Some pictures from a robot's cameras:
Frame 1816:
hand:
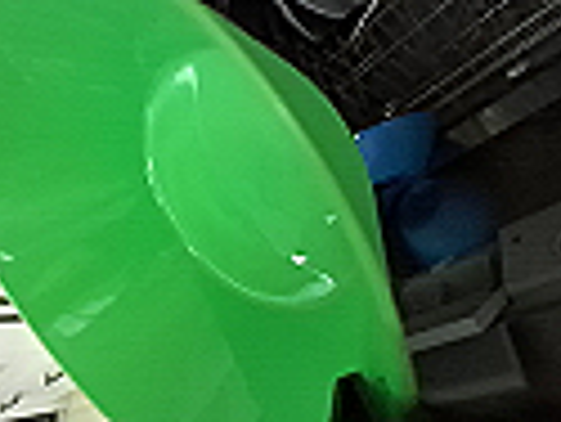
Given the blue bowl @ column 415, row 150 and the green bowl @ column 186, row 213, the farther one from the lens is the blue bowl.
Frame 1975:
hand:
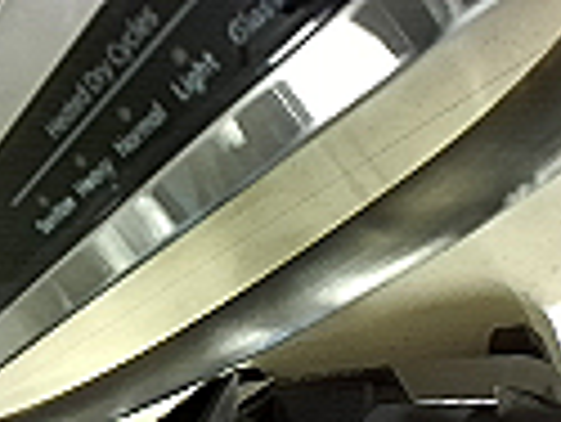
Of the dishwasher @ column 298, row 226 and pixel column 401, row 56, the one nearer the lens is pixel column 401, row 56.
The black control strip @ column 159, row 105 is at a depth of 16 cm.
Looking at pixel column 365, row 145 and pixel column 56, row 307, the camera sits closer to pixel column 56, row 307.
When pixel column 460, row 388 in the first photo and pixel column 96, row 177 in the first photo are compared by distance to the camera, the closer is pixel column 96, row 177 in the first photo.
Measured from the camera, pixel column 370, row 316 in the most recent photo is 86 cm away.
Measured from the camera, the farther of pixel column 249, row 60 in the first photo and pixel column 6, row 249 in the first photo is pixel column 6, row 249 in the first photo.
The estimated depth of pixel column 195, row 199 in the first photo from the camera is 19 cm.
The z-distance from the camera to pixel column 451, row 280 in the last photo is 77 cm.
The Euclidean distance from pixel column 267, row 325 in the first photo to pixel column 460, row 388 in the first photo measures 13 cm.
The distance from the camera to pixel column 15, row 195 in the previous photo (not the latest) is 18 cm.
